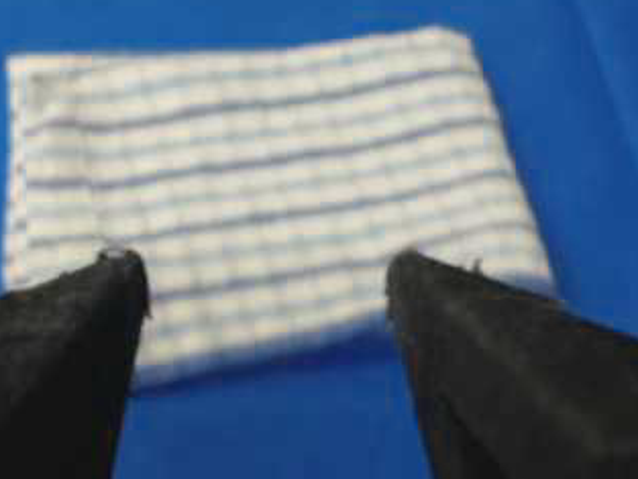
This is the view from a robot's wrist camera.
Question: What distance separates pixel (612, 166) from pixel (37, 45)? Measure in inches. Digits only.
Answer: 8.9

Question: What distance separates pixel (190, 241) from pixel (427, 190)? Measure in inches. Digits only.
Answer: 3.4

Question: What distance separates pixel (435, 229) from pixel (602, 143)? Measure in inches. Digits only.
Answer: 3.4

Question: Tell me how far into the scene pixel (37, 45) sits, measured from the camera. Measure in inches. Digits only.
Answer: 20.4

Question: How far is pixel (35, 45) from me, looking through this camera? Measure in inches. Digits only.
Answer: 20.4

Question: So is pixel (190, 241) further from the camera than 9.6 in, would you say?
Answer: Yes

